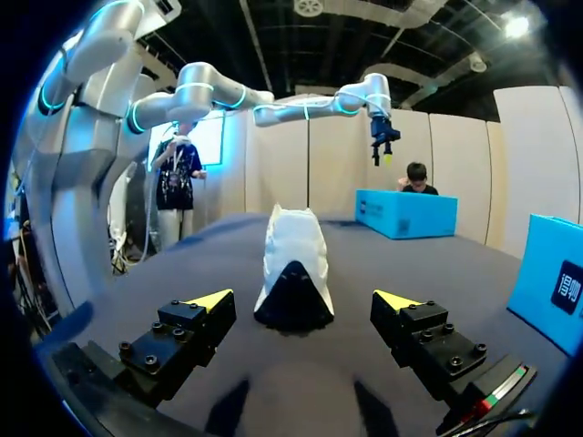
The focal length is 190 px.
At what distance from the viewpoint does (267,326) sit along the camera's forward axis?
7.43 inches

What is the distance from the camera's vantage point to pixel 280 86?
12.878 feet

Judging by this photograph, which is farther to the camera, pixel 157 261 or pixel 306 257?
pixel 157 261

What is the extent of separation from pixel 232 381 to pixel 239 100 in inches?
31.16

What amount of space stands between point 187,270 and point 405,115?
93.61 inches

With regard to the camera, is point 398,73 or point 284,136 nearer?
point 284,136

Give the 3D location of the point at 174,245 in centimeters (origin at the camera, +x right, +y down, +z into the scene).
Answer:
(-36.2, 5.9, 44.6)

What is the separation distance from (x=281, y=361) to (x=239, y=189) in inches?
83.80

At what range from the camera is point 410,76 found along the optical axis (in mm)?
3060

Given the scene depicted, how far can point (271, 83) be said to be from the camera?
3866 mm

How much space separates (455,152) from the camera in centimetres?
150.7

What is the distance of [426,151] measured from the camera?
1724mm

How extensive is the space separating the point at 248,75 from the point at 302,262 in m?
5.155

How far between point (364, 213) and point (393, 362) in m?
0.671

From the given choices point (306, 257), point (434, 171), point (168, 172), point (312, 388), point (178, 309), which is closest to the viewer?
point (178, 309)

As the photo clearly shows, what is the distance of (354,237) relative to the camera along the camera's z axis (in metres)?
0.574

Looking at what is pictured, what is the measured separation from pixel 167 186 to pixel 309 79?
4315mm

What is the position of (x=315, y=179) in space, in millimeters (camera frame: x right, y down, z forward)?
(113, -427, 1810)

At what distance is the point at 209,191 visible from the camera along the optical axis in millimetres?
1962

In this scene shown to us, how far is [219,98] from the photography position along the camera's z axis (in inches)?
20.19

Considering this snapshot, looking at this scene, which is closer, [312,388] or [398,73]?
[312,388]

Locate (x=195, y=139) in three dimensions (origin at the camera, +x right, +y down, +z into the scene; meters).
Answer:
(-1.225, -0.954, 1.764)

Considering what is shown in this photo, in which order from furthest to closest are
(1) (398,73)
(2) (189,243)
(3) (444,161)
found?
(1) (398,73)
(3) (444,161)
(2) (189,243)
